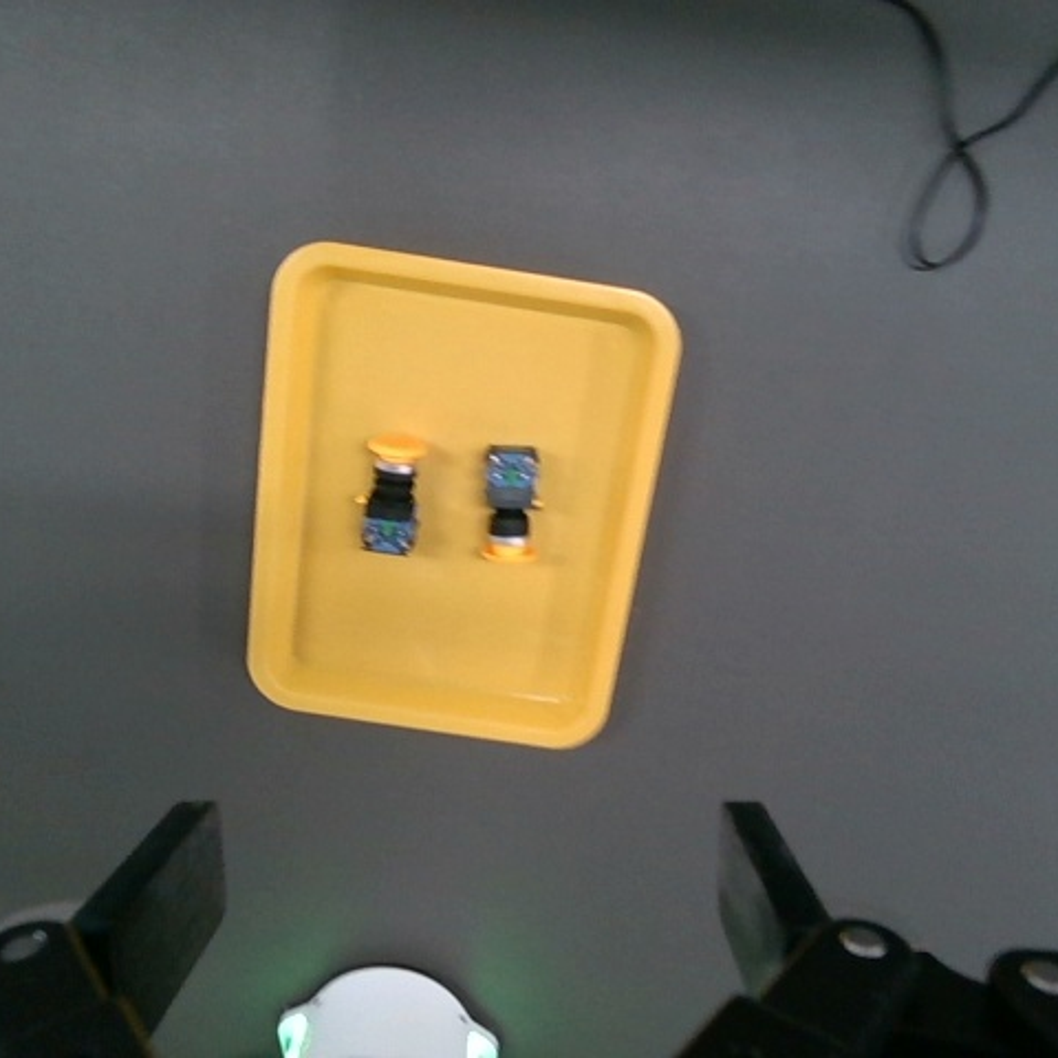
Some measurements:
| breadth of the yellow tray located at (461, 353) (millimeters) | 271 |
